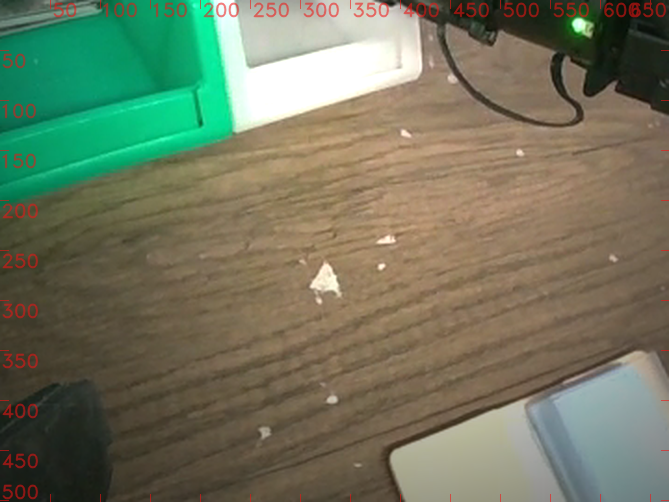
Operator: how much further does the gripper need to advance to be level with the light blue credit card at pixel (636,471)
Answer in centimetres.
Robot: around 18 cm
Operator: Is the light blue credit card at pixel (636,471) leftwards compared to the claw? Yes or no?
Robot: no
